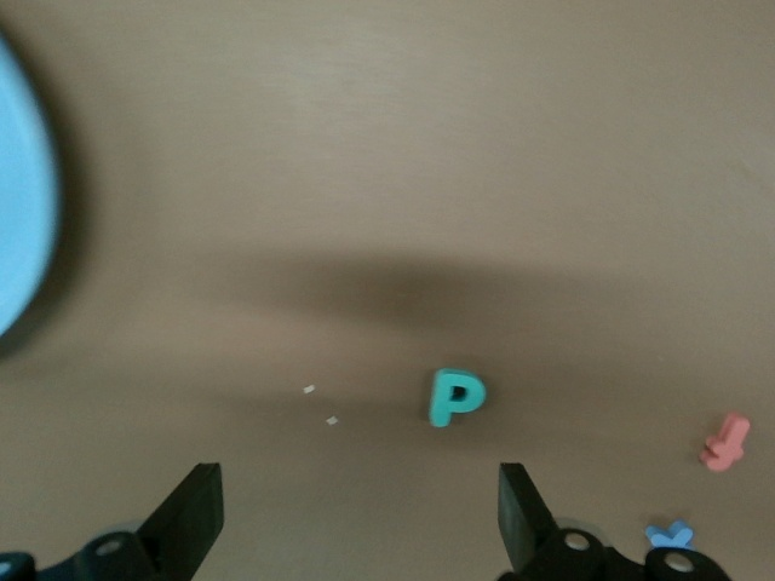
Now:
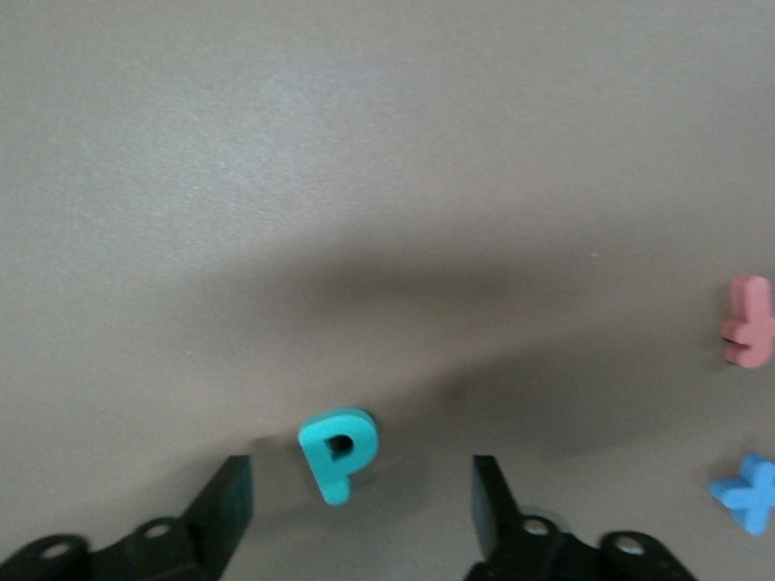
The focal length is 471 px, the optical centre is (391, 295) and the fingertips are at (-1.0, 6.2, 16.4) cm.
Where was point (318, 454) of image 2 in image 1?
[442, 393]
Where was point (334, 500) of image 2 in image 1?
[437, 423]
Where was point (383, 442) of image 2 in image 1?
[484, 403]
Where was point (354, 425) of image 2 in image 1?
[473, 384]
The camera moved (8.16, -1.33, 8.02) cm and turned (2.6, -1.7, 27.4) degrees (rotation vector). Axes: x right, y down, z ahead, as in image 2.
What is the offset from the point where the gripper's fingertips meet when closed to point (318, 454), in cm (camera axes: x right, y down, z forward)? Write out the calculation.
Match in image 1: (442, 393)
Lens distortion: small
With the camera's turn undone = (442, 393) rotated by (-2.6, 1.7, -27.4) degrees = (501, 377)
Parallax in x = 501 − 318 = 183 px
Pixels from centre = 501 − 391 = 110 px
Depth = (focal length × move right − pixels from centre × move ahead) / parallax = (471 × 8.16 − 110 × 8.02) / 183 = (3843.36 − 882.2) / 183 = 2961.16 / 183 = 16.2 cm
Right of the camera = (x − centre x) × depth / focal length = (318 − 391) × 16.2 / 471 = -2.5 cm
Down from the camera = (y − centre y) × depth / focal length = (454 − 295) × 16.2 / 471 = 5.5 cm
Offset = (right, down, depth) − fingertips = (-2.5, 5.5, 16.2) − (-1.0, 6.2, 16.4) = (-1.5, -0.7, -0.2) cm
Between the fingers? yes
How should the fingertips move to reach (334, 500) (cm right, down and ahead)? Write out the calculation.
Match in image 1: (437, 423)
Lens distortion: small
With the camera's turn undone = (437, 423) rotated by (-2.6, 1.7, -27.4) degrees = (511, 406)
Parallax in x = 511 − 334 = 177 px
Pixels from centre = 511 − 391 = 120 px
Depth = (focal length × move right − pixels from centre × move ahead) / parallax = (471 × 8.16 − 120 × 8.02) / 177 = (3843.36 − 962.4) / 177 = 2880.96 / 177 = 16.3 cm
Right of the camera = (x − centre x) × depth / focal length = (334 − 391) × 16.3 / 471 = -2.0 cm
Down from the camera = (y − centre y) × depth / focal length = (500 − 295) × 16.3 / 471 = 7.1 cm
Offset = (right, down, depth) − fingertips = (-2.0, 7.1, 16.3) − (-1.0, 6.2, 16.4) = (-1.0, 0.9, -0.1) cm
Between the fingers? yes
